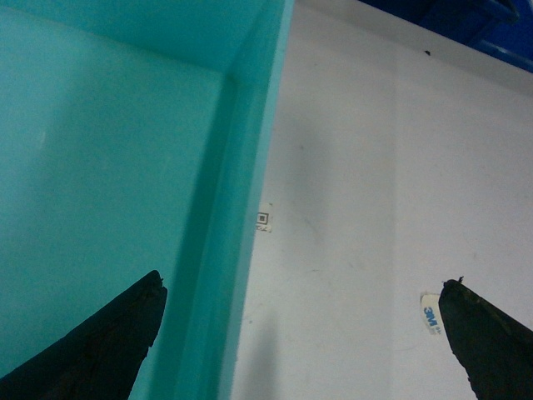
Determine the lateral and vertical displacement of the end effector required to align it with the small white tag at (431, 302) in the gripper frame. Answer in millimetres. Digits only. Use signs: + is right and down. (103, 106)
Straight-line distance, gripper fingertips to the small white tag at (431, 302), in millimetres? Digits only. 175
